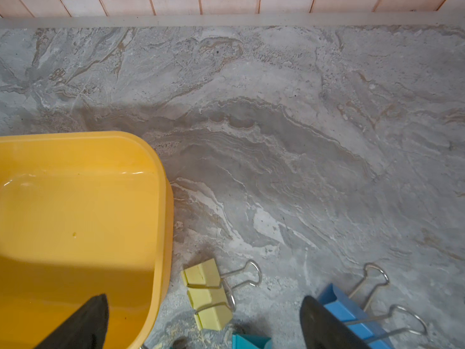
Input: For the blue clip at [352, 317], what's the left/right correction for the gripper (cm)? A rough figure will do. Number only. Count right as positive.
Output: 11
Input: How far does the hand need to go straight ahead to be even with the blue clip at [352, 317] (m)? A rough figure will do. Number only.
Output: 0.04
